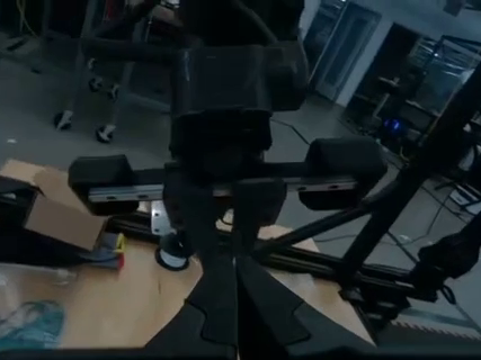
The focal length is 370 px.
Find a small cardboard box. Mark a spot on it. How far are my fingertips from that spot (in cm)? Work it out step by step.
Where the fingertips would meet: at (234, 269), depth ≈ 11.0 cm
Small cardboard box: at (61, 219), depth ≈ 51.4 cm
Forward = object depth - fingertip depth = 51.4 - 11.0 = 40.4 cm
Right of the fingertips ≈ -20.7 cm
Down from the fingertips ≈ 0.1 cm
Straight-line distance = √(forward² + right² + down²) = √(40.4² + (-20.7)² + 0.1²) = 45.4 cm
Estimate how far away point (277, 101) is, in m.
0.182
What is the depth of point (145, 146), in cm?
288.1
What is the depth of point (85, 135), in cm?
268.7
